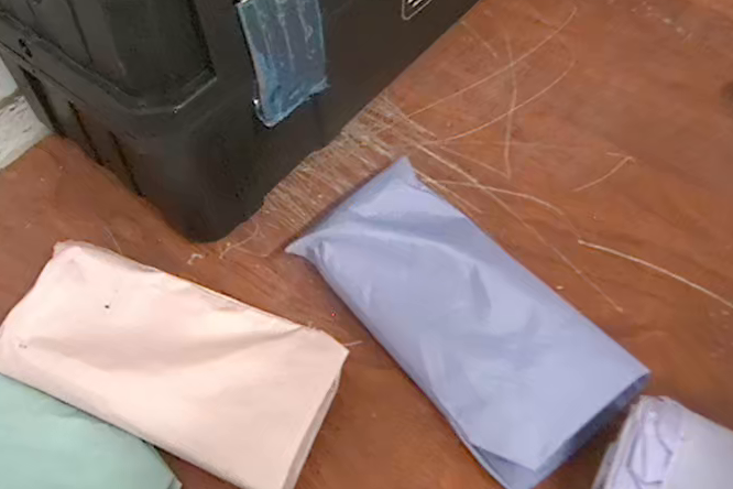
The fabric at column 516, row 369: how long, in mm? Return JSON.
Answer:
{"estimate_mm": 166}
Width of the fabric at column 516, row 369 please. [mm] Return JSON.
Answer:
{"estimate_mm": 75}
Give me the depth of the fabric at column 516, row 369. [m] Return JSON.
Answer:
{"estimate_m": 0.334}
